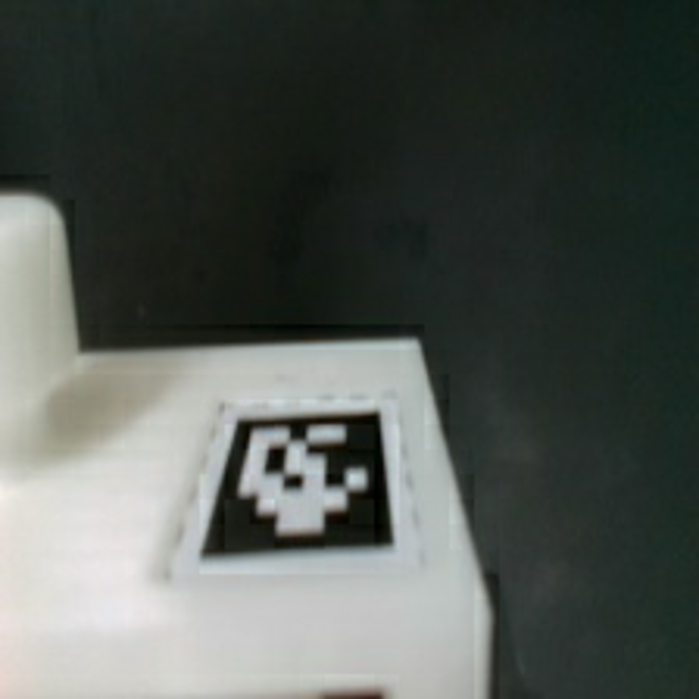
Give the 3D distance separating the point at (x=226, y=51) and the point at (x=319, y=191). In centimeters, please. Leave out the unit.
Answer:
3.0
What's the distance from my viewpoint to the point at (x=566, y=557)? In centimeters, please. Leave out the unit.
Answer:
15.2
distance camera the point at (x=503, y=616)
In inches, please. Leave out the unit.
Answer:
6.1
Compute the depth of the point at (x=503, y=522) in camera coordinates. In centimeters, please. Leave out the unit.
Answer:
14.9
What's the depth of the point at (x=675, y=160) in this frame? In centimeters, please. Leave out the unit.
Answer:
13.1
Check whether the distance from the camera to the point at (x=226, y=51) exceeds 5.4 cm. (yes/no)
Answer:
Yes.
